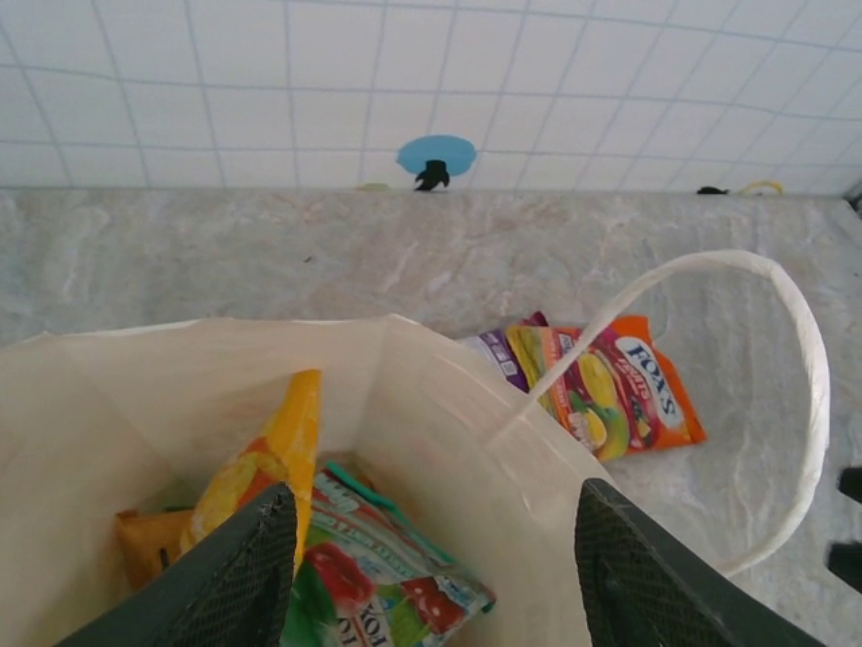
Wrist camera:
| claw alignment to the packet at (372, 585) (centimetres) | 2.9 to the left; 15.1 down |
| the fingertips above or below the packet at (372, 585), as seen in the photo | above |
